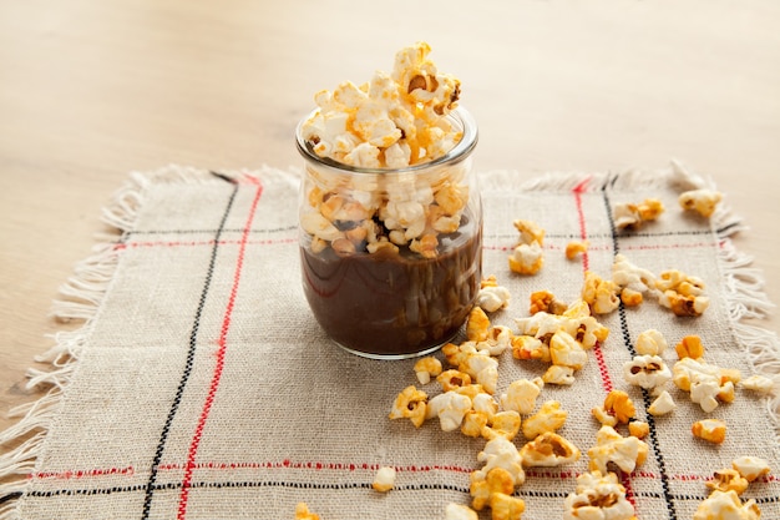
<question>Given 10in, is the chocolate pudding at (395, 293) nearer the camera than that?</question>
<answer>no</answer>
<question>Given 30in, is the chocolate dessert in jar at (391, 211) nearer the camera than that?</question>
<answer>yes</answer>
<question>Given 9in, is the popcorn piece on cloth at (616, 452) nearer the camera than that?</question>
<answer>no</answer>
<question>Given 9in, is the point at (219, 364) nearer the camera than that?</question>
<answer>no</answer>
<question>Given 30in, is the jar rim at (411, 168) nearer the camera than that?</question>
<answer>yes</answer>
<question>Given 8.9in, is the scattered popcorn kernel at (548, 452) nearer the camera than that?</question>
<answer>no</answer>
